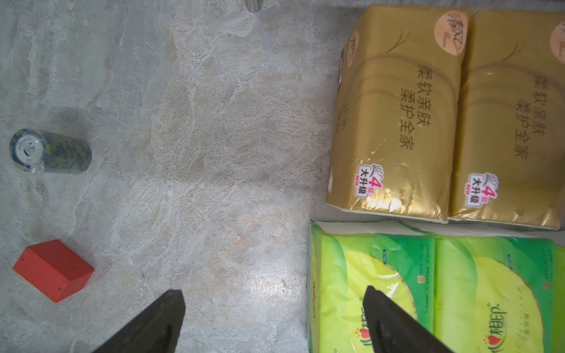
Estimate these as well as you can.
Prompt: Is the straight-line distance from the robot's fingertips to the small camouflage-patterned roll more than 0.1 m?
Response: Yep.

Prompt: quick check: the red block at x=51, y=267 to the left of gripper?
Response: Yep.

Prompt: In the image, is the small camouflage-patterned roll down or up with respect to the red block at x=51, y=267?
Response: up

